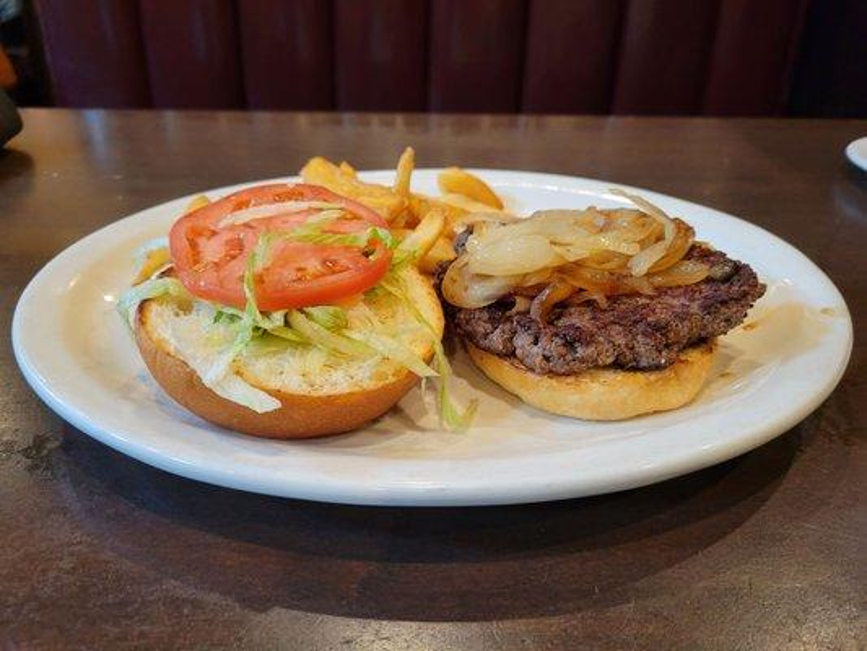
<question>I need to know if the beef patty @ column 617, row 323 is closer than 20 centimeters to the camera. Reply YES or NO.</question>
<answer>NO</answer>
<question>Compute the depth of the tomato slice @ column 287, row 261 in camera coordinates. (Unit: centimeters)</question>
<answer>42.2 centimeters</answer>
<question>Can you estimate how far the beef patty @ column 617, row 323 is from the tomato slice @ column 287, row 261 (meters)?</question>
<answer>0.120 meters</answer>
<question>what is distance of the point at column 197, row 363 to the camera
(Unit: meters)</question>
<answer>0.401 meters</answer>
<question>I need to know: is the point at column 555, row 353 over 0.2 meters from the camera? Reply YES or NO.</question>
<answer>YES</answer>
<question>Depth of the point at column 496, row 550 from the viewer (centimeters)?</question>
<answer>37.8 centimeters</answer>
